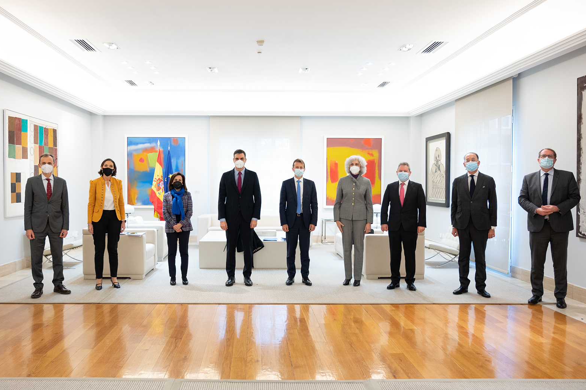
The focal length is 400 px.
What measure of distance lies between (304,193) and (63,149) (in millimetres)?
5390

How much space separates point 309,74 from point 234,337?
579 cm

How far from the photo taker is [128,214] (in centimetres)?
716

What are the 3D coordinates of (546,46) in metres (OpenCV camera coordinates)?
(3.18, -1.87, 5.25)

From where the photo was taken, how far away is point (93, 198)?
4.93 metres

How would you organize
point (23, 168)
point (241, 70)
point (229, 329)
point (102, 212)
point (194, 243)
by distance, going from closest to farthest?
point (229, 329), point (102, 212), point (23, 168), point (241, 70), point (194, 243)

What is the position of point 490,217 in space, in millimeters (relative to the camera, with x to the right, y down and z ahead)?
(2447, 279, 5138)

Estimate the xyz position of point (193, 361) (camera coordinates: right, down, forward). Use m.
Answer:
(-0.77, 1.29, 3.01)

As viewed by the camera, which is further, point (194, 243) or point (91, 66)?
point (194, 243)

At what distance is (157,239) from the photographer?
6.97m

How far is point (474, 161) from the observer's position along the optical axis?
5174 millimetres

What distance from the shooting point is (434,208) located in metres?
9.07

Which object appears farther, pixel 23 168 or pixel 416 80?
pixel 416 80

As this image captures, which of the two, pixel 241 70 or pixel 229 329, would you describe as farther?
pixel 241 70

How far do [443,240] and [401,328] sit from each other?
158 inches

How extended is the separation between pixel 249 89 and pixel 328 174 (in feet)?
9.42

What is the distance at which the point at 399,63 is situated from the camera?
286 inches

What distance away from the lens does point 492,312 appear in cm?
451

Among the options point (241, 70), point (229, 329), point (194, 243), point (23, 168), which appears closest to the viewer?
point (229, 329)

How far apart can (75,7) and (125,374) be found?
4308 mm

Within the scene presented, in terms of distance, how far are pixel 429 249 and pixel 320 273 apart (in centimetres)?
263

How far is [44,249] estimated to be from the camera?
579cm

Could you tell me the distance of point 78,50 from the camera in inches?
243
